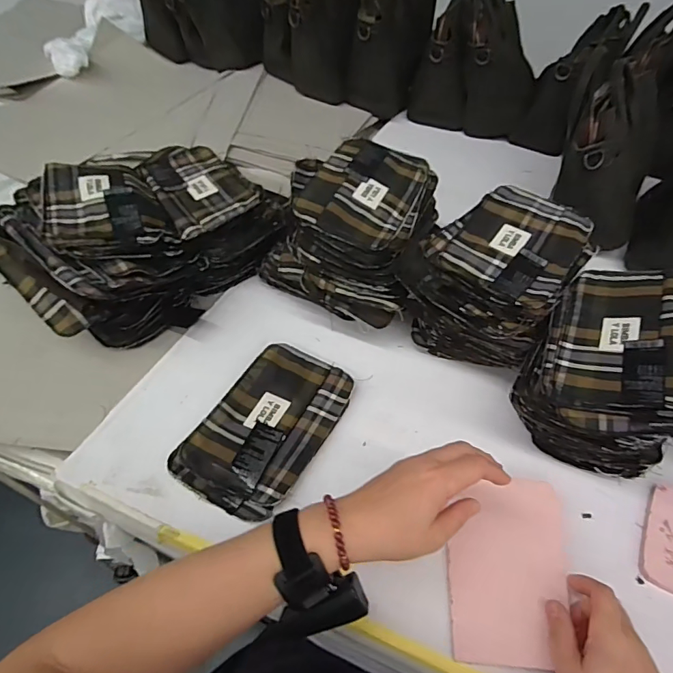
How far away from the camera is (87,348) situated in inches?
24.98

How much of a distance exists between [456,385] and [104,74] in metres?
1.126

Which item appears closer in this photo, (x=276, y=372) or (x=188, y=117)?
(x=276, y=372)

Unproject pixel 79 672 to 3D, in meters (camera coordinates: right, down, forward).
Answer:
(-0.151, 0.200, 0.256)

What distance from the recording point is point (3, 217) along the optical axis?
597mm

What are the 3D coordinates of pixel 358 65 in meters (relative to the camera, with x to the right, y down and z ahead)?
(0.049, -0.528, 0.960)

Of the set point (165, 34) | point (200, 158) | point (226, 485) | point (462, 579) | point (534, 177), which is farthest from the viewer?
point (165, 34)

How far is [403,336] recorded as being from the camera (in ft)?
2.000

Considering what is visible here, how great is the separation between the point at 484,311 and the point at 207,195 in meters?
0.431

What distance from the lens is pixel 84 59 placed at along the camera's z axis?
114.8 centimetres

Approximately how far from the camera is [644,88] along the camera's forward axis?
73.3cm

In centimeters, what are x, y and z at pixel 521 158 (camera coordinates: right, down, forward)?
(37.5, -34.9, 91.7)

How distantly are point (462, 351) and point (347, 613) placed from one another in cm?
33.7

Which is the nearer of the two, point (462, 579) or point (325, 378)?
point (462, 579)

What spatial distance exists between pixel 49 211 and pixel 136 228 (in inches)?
4.14

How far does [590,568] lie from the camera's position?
41.4cm

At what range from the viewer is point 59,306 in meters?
0.581

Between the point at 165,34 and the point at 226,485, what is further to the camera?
the point at 165,34

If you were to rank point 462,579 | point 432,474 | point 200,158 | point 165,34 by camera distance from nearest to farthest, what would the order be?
1. point 432,474
2. point 462,579
3. point 200,158
4. point 165,34

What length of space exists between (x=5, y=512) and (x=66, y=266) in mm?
1608

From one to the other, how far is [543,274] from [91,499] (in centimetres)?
54.9

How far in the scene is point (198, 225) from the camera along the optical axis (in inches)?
24.68

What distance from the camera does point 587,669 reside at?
30.1 centimetres
